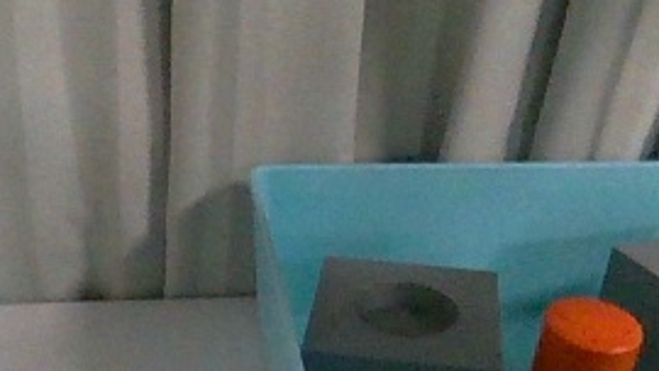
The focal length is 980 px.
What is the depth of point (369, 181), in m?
0.584
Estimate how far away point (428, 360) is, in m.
0.440
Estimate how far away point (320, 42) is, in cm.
54.5
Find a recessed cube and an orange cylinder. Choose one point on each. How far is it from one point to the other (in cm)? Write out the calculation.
Recessed cube: at (403, 335), depth ≈ 46.8 cm
Orange cylinder: at (589, 342), depth ≈ 45.0 cm
Offset in the image plane ≈ 8.3 cm
Depth offset = 46.8 - 45.0 = 1.8 cm
Straight-line distance = sqrt(offset in the image plane^2 + depth offset^2) = sqrt(8.3^2 + 1.8^2) = 8.5 cm
